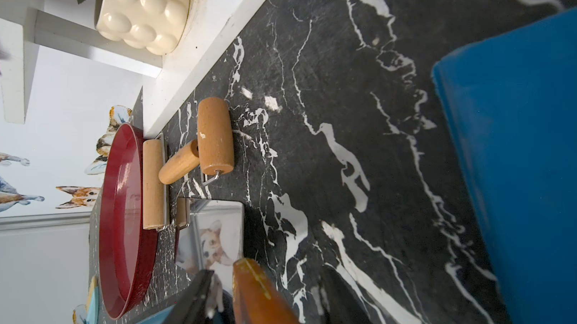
- L/R offset from the fingertips to the metal scraper at (216, 235) (inches; count right as positive): -1.7
- the wooden roller at (212, 136) left/right of gripper: left
- forward TCP travel left to the wooden roller at (212, 136) (inches): 4.5
